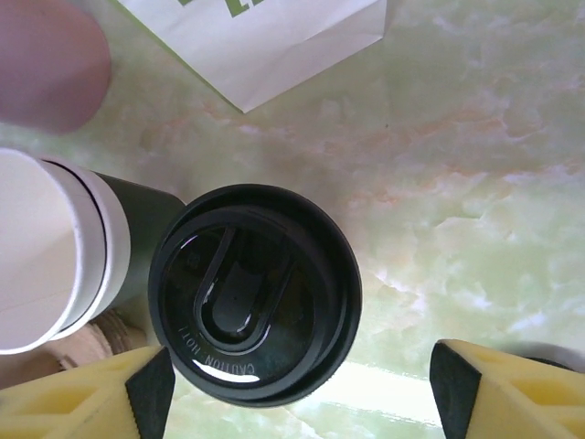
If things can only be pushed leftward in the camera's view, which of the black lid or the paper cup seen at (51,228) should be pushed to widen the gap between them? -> the paper cup
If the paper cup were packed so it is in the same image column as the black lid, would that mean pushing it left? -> no
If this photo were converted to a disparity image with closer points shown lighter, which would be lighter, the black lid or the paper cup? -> the black lid
